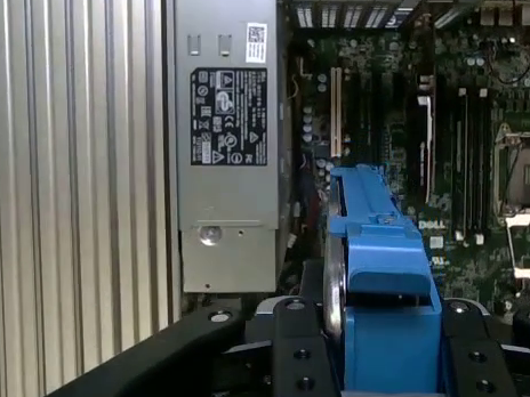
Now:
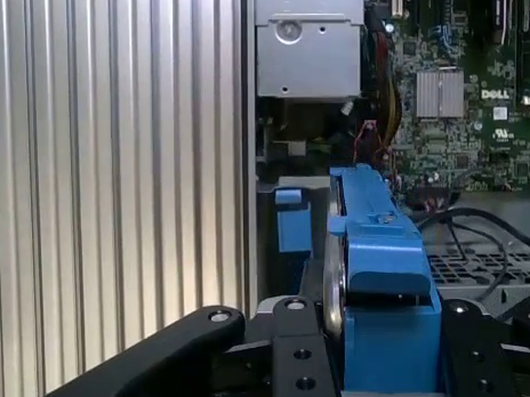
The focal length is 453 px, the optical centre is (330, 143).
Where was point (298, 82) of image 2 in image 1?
[219, 280]
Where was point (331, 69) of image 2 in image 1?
[249, 267]
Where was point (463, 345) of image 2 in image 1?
on the gripper
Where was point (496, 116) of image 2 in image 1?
[432, 245]
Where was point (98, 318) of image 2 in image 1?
out of view
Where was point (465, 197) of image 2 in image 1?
hidden
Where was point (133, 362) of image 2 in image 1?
on the gripper
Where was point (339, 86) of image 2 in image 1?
[257, 282]
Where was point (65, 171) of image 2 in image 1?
[31, 293]
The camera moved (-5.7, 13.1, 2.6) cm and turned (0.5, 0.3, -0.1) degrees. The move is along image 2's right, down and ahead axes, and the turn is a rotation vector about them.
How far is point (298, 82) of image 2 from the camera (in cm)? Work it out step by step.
In image 1: (219, 280)
Lens distortion: small
With the camera's turn undone = (219, 280) rotated by (-0.5, -0.3, 0.1) degrees = (216, 284)
Parallax in y = 284 − 82 = 202 px
Pixels from centre = 284 − 143 = 141 px
Depth = (focal length × move down − pixels from centre × move ahead) / parallax = (453 × 13.1 − 141 × 2.6) / 202 = (5934.3 − 366.6) / 202 = 5567.7 / 202 = 27.6 cm
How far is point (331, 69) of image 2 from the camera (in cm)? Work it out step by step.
In image 1: (249, 267)
Lens distortion: small
With the camera's turn undone = (249, 267) rotated by (-0.5, -0.3, 0.1) degrees = (246, 271)
Parallax in y = 271 − 69 = 202 px
Pixels from centre = 271 − 143 = 128 px
Depth = (focal length × move down − pixels from centre × move ahead) / parallax = (453 × 13.1 − 128 × 2.6) / 202 = (5934.3 − 332.8) / 202 = 5601.5 / 202 = 27.7 cm
